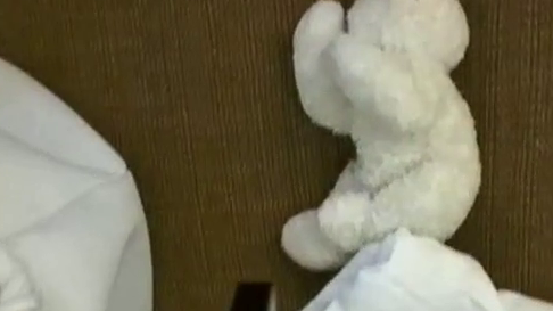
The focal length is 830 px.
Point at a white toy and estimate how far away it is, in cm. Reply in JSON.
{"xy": [379, 49], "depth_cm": 45.5}
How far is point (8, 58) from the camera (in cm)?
55.0
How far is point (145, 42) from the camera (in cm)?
52.8
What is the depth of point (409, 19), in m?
0.457
